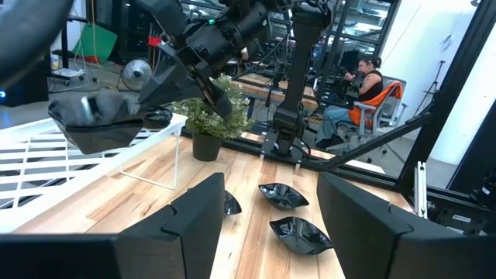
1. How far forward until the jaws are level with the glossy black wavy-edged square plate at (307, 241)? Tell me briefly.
Approximately 244 mm.
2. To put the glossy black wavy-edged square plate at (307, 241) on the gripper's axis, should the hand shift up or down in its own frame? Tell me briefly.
Move down.
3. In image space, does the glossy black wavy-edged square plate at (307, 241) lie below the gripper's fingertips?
Yes.
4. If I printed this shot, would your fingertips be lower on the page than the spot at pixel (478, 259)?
No.
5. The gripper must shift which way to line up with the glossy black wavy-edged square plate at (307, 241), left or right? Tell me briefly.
My answer: right.
